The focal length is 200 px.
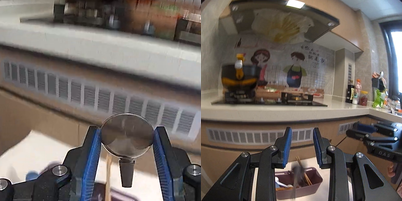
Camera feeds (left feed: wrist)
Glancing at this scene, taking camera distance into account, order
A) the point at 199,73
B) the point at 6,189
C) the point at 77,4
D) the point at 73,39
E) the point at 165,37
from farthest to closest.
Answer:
the point at 77,4 > the point at 165,37 > the point at 73,39 > the point at 199,73 > the point at 6,189

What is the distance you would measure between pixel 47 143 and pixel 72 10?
46.4cm

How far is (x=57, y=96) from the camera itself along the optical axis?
0.522 m

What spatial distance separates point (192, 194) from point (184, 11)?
89.4 centimetres

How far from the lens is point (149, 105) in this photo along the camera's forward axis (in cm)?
41.7

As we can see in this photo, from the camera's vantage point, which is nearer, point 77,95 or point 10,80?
point 77,95

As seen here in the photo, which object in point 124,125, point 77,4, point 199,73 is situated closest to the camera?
point 124,125

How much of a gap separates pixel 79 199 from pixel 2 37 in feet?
1.802

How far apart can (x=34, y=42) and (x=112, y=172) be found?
375 mm

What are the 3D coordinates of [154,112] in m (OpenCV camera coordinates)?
(0.114, 0.027, 0.417)

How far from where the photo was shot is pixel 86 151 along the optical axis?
3.97 inches

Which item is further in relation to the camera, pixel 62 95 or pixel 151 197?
pixel 62 95

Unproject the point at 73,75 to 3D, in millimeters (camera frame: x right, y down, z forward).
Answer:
(-65, -57, 472)

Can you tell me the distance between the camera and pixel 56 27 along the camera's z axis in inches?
17.64

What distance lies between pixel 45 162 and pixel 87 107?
0.193 m

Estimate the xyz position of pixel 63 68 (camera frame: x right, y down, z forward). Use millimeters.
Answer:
(-89, -75, 475)

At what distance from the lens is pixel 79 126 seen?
53.5 cm

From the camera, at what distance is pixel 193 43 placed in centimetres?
45.9

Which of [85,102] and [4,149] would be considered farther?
[4,149]

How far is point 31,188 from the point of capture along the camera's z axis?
8.0cm

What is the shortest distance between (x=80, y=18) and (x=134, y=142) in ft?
1.929

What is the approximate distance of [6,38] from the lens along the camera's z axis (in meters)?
0.495

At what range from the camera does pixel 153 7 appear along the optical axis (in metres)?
0.831
